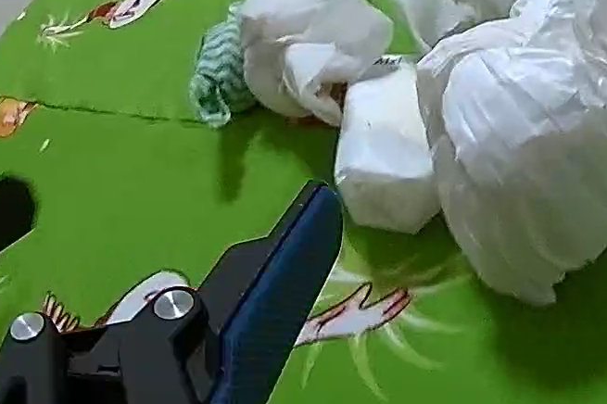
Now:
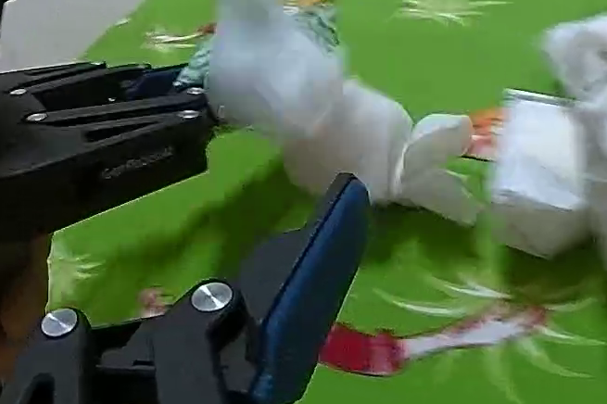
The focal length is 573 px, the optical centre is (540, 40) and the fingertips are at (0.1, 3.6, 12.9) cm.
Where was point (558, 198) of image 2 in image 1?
[413, 168]
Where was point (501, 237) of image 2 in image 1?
[356, 216]
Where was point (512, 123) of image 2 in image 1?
[355, 89]
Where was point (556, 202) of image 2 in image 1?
[411, 173]
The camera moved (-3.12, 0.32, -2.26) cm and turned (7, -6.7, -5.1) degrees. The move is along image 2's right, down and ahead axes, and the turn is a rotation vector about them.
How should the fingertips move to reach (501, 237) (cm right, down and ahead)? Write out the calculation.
Match in image 1: (356, 216)
Lens distortion: too large to triangulate
Depth ≈ 18.9 cm
Right of the camera ≈ -1.3 cm
Down from the camera ≈ 6.8 cm
From the fingertips = (right, down, depth) − fingertips = (-1.3, 6.8, 18.9) − (0.1, 3.6, 12.9) = (-1.4, 3.2, 6.0) cm
If I closed now, would that point be between the fingertips? no
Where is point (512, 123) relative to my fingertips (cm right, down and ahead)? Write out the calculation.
Match in image 1: (355, 89)
Lens distortion: small
With the camera's turn undone = (355, 89) rotated by (-7, 6.7, 5.1) degrees = (418, 144)
Shift in x = 418 − 512 = -94 px
Pixels from centre = 418 − 540 = -122 px
Depth = (focal length × move right − pixels from centre × move ahead) ÷ shift = (573 × (-3.12) − (-122) × (-2.26)) ÷ (-94) = (-1787.76 − 275.72) ÷ (-94) = -2063.48 ÷ (-94) = 22.0 cm
Right of the camera = (x − centre x) × depth ÷ focal length = (512 − 540) × 22.0 ÷ 573 = -1.1 cm
Down from the camera = (y − centre y) × depth ÷ focal length = (123 − 40) × 22.0 ÷ 573 = 3.2 cm
From the fingertips = (right, down, depth) − fingertips = (-1.1, 3.2, 22.0) − (0.1, 3.6, 12.9) = (-1.2, -0.4, 9.1) cm
If I closed now, would that point be between the fingertips? no
